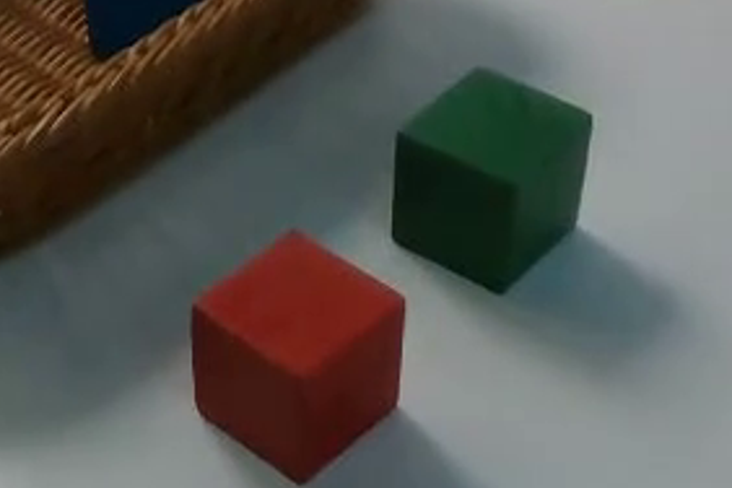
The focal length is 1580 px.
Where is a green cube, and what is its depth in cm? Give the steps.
Position in the image: (489, 162)
Opposite edges: (447, 265), (530, 89)
Size in pixels = √((530 − 447)² + (265 − 89)²) = 195 px
Real size ≈ 6.7 cm
Distance from the camera = focal length × real size / size in pixels = 1580 × 6.7 / 195 = 54.3 cm
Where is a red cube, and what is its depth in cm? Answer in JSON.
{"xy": [299, 336], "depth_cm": 48.5}
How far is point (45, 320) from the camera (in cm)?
56.8
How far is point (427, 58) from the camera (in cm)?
66.5
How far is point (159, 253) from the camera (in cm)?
59.0
